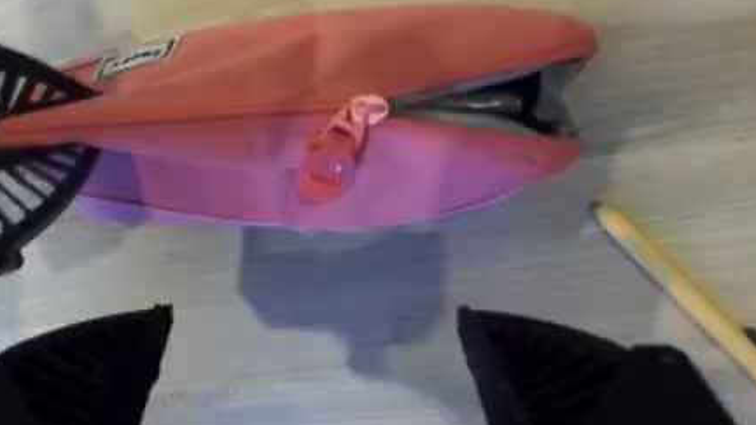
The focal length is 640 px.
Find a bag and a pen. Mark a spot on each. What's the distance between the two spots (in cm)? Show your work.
Bag: at (359, 118), depth: about 20.5 cm
Pen: at (744, 343), depth: about 27.0 cm
Difference in the image plane: about 18.6 cm
Depth difference = 27.0 - 20.5 = 6.5 cm
Straight-line distance = sqrt(difference in the image plane^2 + depth difference^2) = sqrt(18.6^2 + 6.5^2) = 19.7 cm
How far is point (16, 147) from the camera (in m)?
0.220
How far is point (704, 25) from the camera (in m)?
0.259
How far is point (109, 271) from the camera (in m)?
0.343
